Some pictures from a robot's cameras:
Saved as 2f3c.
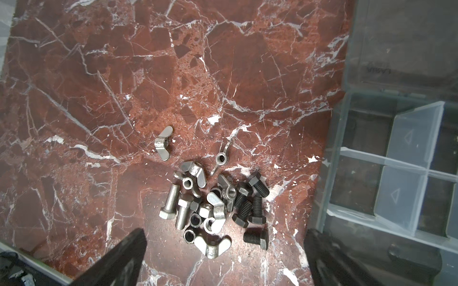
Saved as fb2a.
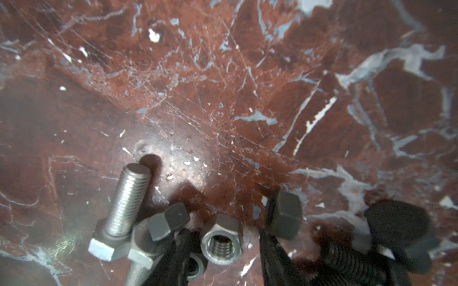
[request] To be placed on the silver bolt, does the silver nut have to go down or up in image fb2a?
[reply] Up
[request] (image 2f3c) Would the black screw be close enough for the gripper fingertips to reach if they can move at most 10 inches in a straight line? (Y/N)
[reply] Y
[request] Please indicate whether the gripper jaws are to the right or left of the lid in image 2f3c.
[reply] Left
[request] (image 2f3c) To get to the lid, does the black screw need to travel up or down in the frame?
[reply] Up
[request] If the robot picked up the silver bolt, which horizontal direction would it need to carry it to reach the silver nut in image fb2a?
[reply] Right
